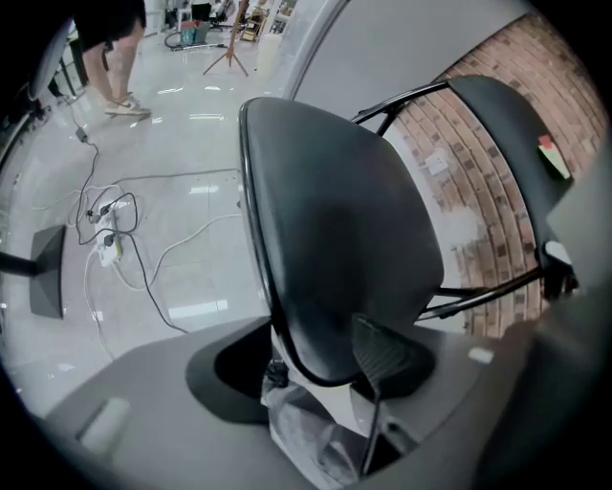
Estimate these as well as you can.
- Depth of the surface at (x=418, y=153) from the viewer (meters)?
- 0.522 metres.
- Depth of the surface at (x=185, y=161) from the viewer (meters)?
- 0.460 metres.
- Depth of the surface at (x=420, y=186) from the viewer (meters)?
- 0.552 metres.
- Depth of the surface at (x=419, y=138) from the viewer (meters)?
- 0.496 metres.
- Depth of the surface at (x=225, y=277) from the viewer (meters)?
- 0.436 metres.
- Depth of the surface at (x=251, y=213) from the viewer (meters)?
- 0.091 metres.
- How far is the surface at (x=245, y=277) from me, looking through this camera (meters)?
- It's about 0.457 metres away.
